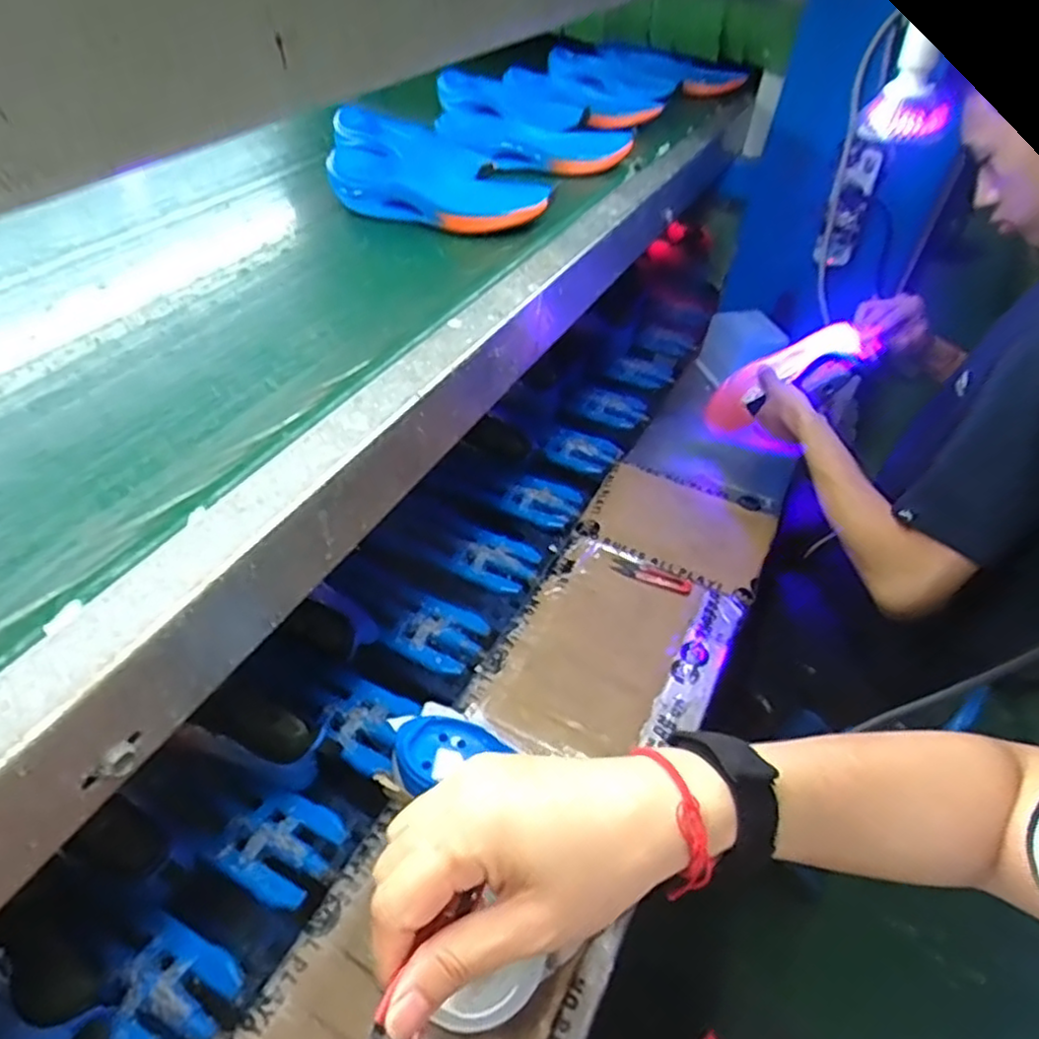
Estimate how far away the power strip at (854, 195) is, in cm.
112.3
